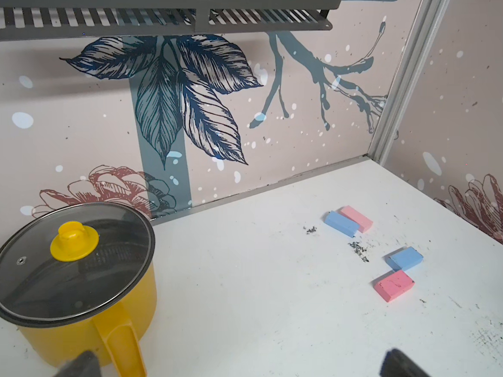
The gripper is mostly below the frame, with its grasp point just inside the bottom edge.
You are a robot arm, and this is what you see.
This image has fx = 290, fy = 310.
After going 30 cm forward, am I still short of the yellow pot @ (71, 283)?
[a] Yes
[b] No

[b]

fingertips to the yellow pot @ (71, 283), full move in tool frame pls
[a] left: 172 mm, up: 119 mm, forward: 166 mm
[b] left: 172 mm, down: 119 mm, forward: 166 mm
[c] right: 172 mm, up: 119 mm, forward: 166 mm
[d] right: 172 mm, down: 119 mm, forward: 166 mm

[b]

